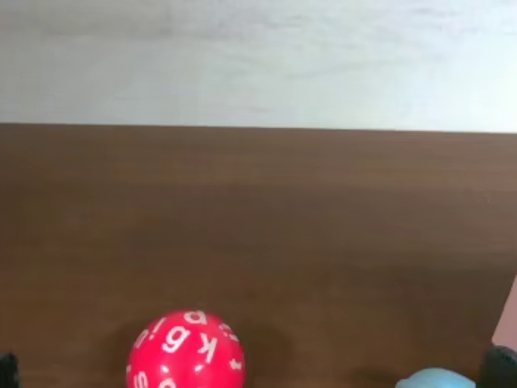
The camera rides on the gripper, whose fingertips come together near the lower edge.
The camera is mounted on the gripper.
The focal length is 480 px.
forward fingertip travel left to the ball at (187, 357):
11.1 centimeters
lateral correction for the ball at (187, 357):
left
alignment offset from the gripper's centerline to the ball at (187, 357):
left 3.4 centimeters; down 10.1 centimeters
